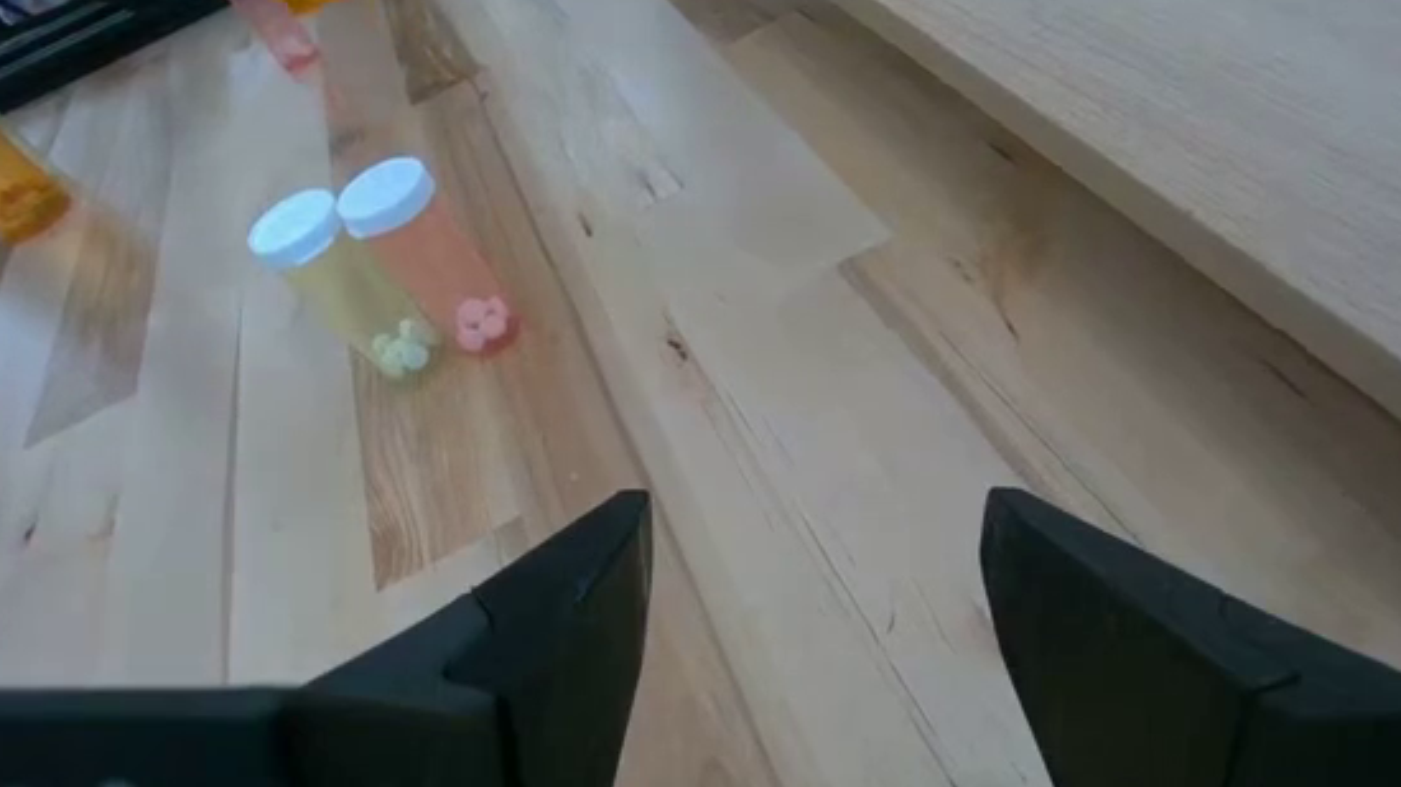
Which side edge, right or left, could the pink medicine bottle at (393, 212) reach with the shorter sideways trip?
Left
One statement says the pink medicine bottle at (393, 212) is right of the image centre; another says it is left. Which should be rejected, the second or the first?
The first
